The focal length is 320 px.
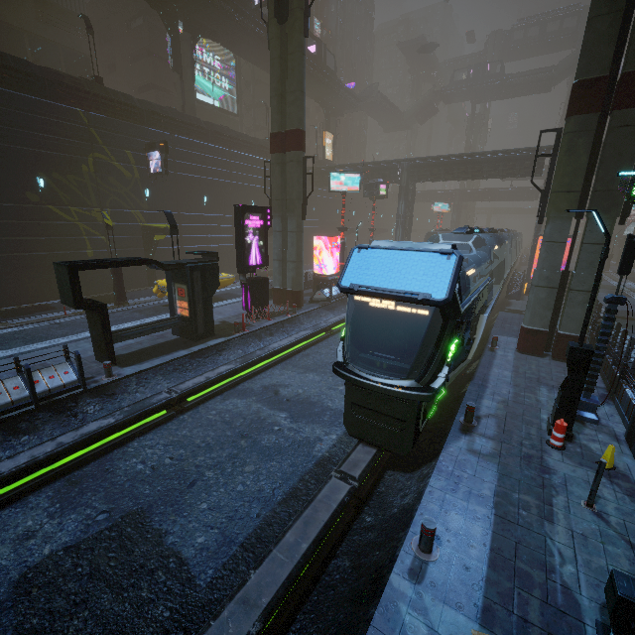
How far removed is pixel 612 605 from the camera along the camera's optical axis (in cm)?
392

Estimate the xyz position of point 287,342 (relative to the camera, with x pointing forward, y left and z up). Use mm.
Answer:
(15461, 1474, -1232)

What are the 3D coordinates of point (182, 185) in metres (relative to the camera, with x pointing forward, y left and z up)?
(27.12, 11.57, 11.32)

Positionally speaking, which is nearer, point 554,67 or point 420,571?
point 420,571

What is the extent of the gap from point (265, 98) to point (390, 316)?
50624mm

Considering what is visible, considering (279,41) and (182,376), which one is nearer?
(182,376)

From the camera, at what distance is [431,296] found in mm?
6508

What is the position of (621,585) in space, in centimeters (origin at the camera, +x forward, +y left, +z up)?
(391, -375, -331)

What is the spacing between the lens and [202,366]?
13250mm

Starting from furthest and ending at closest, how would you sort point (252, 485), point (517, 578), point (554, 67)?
point (554, 67), point (252, 485), point (517, 578)

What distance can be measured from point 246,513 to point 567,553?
607 cm

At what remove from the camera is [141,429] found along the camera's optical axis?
9641mm

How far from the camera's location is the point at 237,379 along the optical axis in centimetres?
1281

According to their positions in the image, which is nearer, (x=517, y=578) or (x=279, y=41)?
(x=517, y=578)

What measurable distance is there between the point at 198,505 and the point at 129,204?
23.9 metres

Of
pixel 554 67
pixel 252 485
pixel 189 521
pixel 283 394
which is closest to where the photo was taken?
pixel 189 521

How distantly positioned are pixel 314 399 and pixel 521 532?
731cm

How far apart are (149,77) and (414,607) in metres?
45.9

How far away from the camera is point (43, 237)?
1989 cm

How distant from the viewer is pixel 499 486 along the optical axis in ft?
21.8

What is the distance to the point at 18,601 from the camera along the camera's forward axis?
5.39 metres

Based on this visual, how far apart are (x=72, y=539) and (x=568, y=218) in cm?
1757

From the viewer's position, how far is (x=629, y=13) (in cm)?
1039
